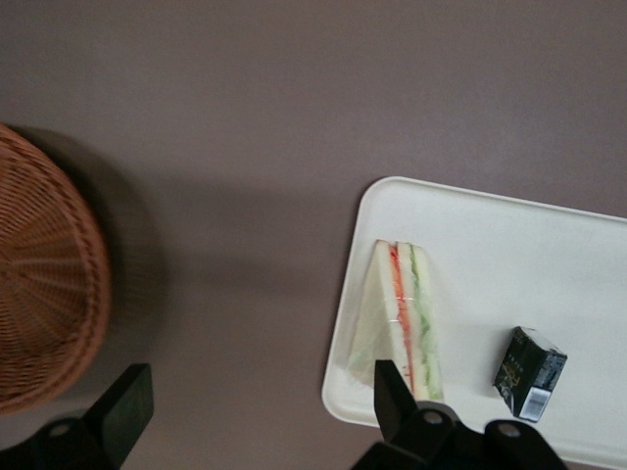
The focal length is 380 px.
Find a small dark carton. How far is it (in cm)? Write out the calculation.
Pixel: (529, 372)
Endpoints: (511, 412), (543, 336)
Apparent size = √((543 − 511)² + (412 − 336)²) = 82 px
Real size ≈ 7.9 cm
Depth = focal length × real size / apparent size = 380 × 7.9 / 82 = 36.6 cm
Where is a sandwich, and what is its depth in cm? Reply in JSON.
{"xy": [406, 322], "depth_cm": 30.1}
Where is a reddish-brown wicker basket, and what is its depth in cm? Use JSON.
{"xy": [38, 295], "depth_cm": 39.4}
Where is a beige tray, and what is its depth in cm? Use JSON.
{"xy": [509, 245], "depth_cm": 37.8}
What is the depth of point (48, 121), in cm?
37.2
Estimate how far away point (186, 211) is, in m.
0.386
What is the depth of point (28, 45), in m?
0.359
